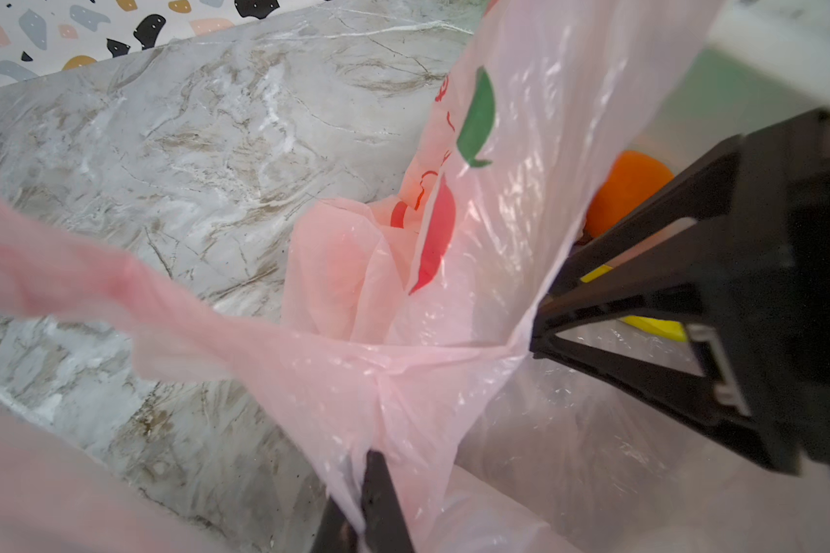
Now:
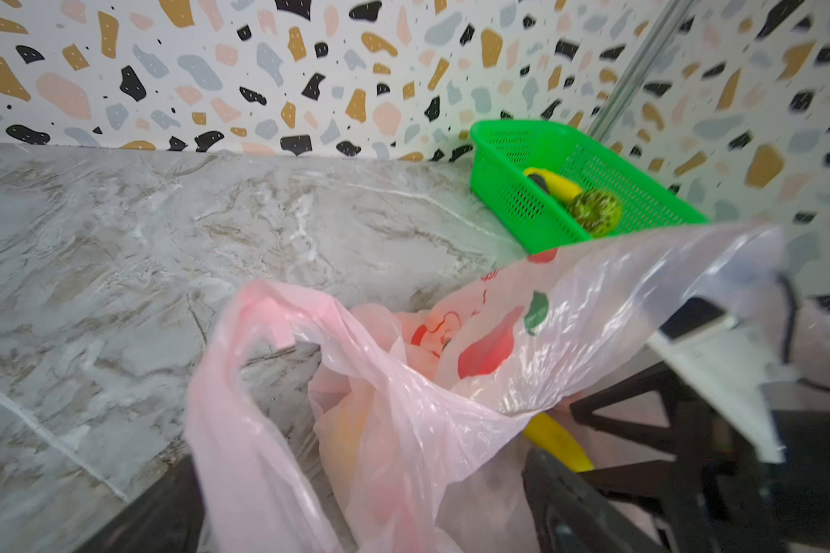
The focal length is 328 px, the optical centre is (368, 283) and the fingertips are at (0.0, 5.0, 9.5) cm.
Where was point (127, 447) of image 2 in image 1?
[101, 412]
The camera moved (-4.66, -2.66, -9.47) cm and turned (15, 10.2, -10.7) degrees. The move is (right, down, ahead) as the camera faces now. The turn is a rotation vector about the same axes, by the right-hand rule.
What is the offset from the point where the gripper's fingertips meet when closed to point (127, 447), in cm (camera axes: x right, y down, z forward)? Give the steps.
In image 1: (101, 412)
Lens distortion: small
Corrected for the turn = (101, 412) rotated by (-15, -10.2, 10.7) degrees = (-109, 485)
Parallax in x = -109 − 127 = -236 px
Pixels from centre = -109 − 368 = -477 px
Depth = (focal length × move right − pixels from centre × move ahead) / parallax = (328 × (-4.66) − (-477) × (-9.47)) / (-236) = (-1528.48 − 4517.19) / (-236) = -6045.67 / (-236) = 25.6 cm
Right of the camera ≈ -18.8 cm
Down from the camera ≈ 12.0 cm
Offset = (right, down, depth) − fingertips = (-18.8, 12.0, 25.6) − (0.0, 5.0, 9.5) = (-18.8, 7.0, 16.1) cm
Between the fingers? no
